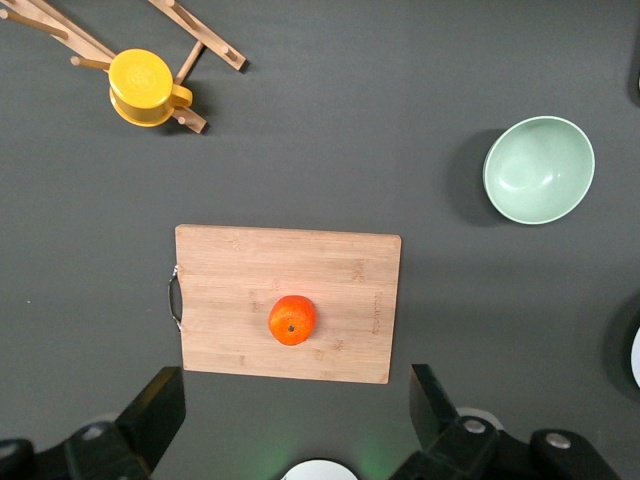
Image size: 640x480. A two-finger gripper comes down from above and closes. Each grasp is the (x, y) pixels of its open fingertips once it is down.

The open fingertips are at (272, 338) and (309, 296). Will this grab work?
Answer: Yes

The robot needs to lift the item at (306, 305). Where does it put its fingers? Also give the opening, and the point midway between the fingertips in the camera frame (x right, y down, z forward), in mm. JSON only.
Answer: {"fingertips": [[264, 309], [321, 327]], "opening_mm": 87, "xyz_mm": [-43, 108, 562]}

